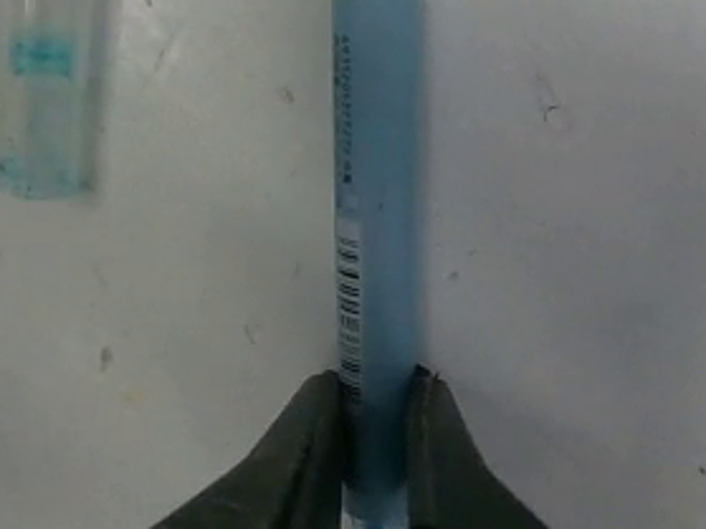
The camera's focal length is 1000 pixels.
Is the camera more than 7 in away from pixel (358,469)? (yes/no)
no

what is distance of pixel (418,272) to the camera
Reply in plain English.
The depth at pixel (418,272) is 5.6 in.

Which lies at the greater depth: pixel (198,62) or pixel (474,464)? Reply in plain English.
Looking at pixel (198,62) and pixel (474,464), the one further back is pixel (198,62).

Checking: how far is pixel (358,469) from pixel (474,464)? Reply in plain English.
Straight-line distance, pixel (358,469) to pixel (474,464): 1.6 in.

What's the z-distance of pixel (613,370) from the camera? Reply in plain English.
Along the camera's viewing axis, pixel (613,370) is 5.6 in out.

